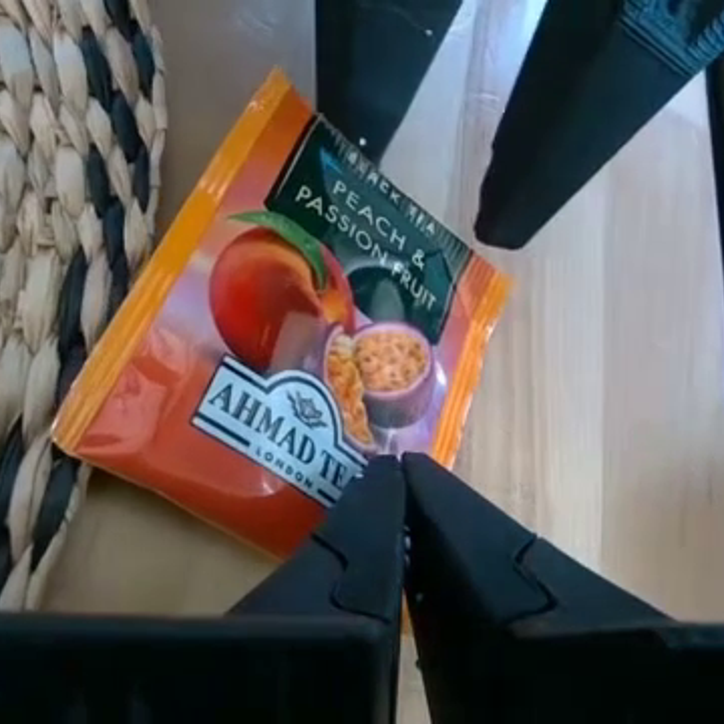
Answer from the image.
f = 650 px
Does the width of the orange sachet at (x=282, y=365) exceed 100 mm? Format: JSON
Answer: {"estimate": false}
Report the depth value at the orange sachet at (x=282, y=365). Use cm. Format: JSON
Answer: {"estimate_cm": 10}
